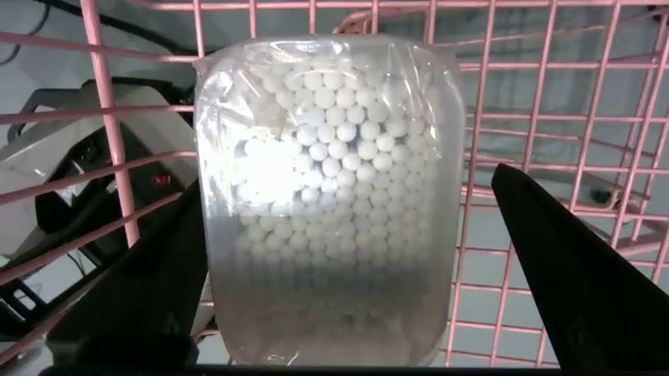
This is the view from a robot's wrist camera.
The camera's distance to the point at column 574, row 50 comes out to 61.8 cm.
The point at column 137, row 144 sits 63.8 cm from the camera.
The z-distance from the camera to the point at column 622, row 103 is 65.6 cm.
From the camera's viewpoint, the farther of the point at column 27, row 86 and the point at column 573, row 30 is the point at column 27, row 86.
